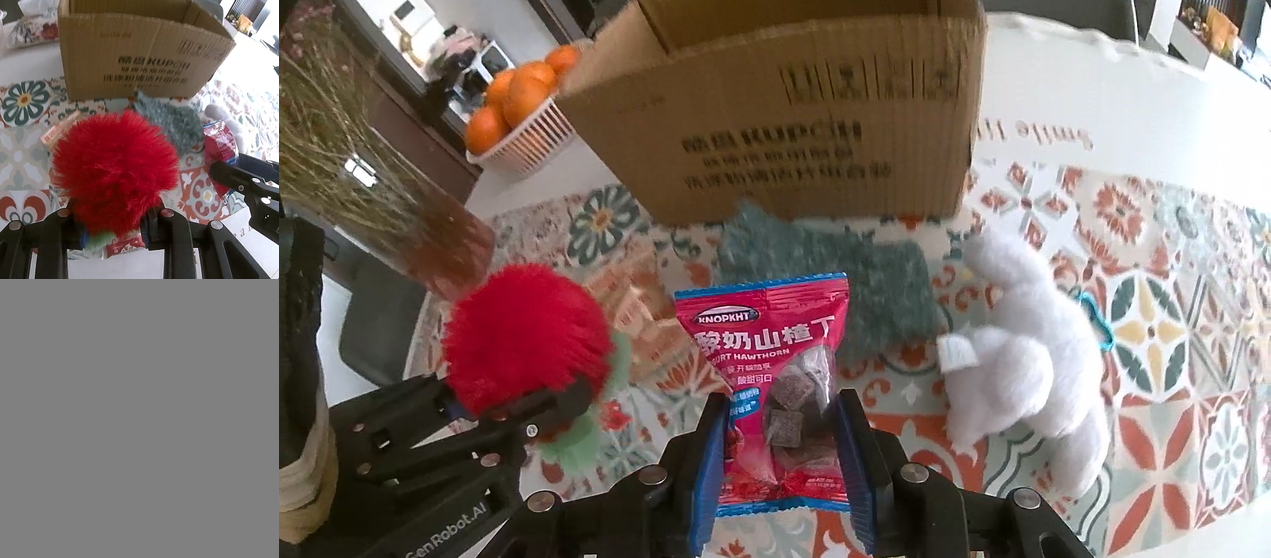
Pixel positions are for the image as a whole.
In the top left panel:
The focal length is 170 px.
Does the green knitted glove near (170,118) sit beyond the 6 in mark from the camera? yes
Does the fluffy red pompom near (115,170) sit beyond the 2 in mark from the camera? yes
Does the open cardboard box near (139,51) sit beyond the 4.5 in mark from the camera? yes
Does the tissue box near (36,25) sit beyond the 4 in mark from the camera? yes
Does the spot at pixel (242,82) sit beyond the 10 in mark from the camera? yes
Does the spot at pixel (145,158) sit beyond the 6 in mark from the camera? no
